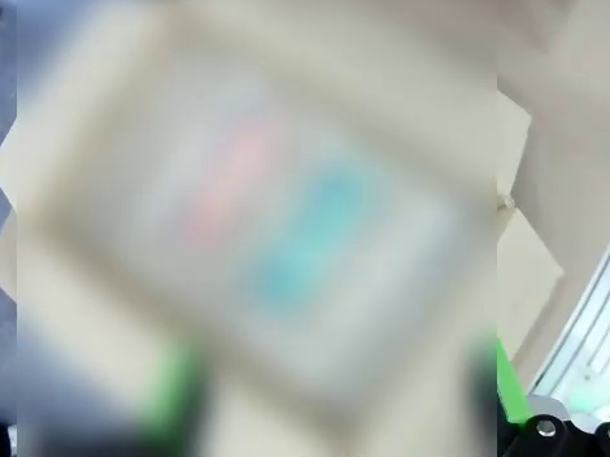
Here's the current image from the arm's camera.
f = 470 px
Question: Can you estimate how far point (539, 274) is from point (545, 390)?
A. 0.46 m
B. 0.81 m
C. 1.41 m
D. 0.26 m
Answer: D.

Question: Identify the one closer to the camera: point (604, 290) or point (540, 299).
A. point (604, 290)
B. point (540, 299)
Answer: B.

Question: What is the distance between the camera and point (539, 274)?
A. 0.15 m
B. 0.40 m
C. 0.24 m
Answer: B.

Question: I need to know: is point (598, 240) over 0.21 m from the camera?
A. No
B. Yes
Answer: B.

Question: Find the distance between point (582, 194) and the camera.
A. 0.23 m
B. 0.46 m
Answer: B.

Question: What is the true 3D distance from point (540, 299) to point (582, 194)?
A. 0.30 m
B. 0.07 m
C. 0.15 m
Answer: C.

Question: Point (523, 320) and point (545, 390): which one is nearer to the camera?
A. point (545, 390)
B. point (523, 320)
Answer: B.

